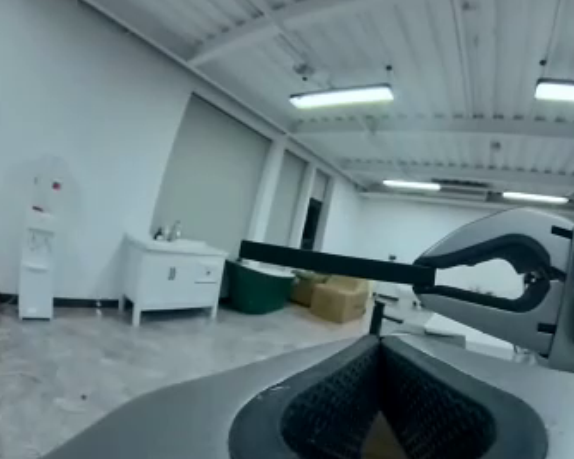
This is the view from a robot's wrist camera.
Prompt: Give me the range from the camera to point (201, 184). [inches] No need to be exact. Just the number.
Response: 136

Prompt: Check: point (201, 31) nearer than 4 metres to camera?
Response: Yes.

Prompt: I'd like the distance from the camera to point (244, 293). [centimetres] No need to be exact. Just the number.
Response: 349

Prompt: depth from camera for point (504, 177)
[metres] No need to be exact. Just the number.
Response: 3.26

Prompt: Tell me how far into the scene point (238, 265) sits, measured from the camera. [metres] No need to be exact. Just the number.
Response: 3.47

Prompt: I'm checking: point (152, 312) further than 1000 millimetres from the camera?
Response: Yes.

